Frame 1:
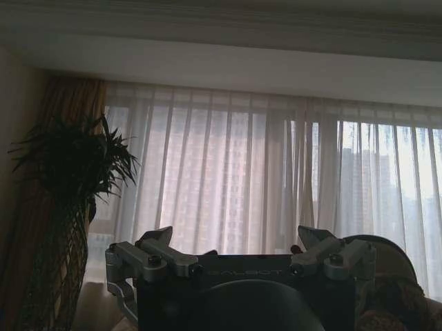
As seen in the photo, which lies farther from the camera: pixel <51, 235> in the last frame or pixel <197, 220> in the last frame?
pixel <197, 220> in the last frame
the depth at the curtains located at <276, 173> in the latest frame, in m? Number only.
2.52
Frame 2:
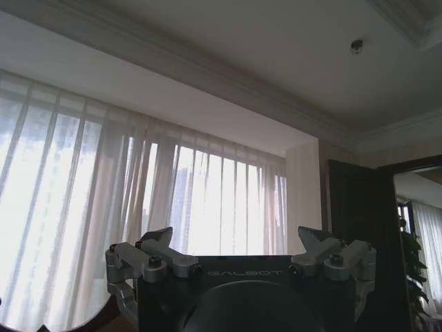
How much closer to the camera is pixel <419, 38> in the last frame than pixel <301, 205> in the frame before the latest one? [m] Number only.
0.87
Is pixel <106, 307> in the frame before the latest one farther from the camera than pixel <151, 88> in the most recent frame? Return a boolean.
true
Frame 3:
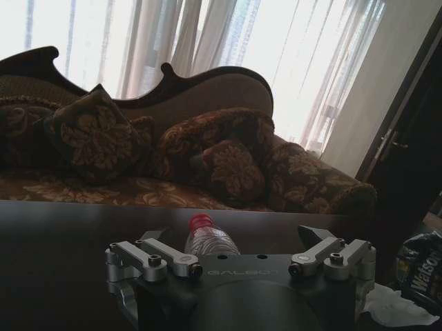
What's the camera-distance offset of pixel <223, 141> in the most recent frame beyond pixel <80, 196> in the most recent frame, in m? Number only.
0.47
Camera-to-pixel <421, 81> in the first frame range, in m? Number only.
2.04
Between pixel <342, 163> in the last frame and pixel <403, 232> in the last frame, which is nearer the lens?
pixel <403, 232> in the last frame
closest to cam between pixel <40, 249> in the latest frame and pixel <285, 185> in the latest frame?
pixel <40, 249> in the latest frame
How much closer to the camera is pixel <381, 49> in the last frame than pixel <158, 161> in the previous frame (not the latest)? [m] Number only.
0.49
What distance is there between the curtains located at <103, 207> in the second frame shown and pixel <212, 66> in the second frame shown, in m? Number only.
1.40
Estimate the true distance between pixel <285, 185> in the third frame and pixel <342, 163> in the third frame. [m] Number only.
1.08
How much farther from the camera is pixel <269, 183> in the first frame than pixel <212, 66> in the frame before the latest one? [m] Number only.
0.58
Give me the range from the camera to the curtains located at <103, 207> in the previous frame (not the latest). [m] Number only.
2.20
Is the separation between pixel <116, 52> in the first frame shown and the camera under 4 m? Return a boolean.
true
